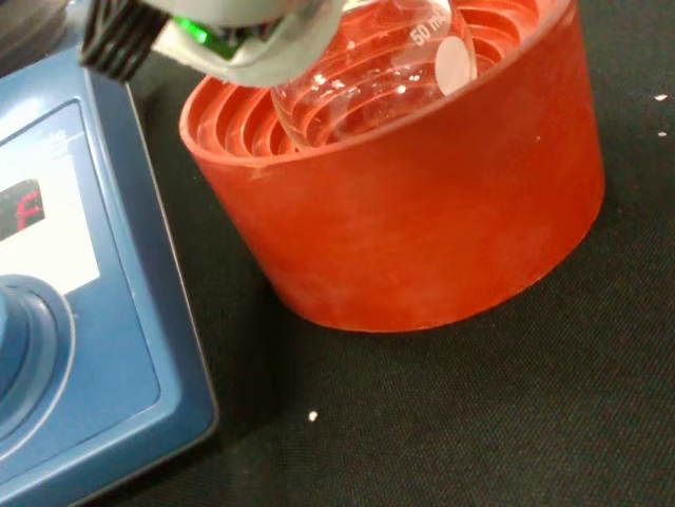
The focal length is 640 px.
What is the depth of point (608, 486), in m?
0.103
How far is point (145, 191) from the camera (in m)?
0.163
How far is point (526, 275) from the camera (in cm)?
13.8
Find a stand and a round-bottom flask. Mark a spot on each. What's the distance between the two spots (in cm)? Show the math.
Stand: at (423, 210), depth ~ 12.3 cm
Round-bottom flask: at (368, 85), depth ~ 13.9 cm
Difference across the image ~ 3.0 cm
Depth difference = 13.9 - 12.3 = 1.6 cm
Total distance = sqrt(difference across the image**2 + depth difference**2) = sqrt(3.0**2 + 1.6**2) = 3.4 cm
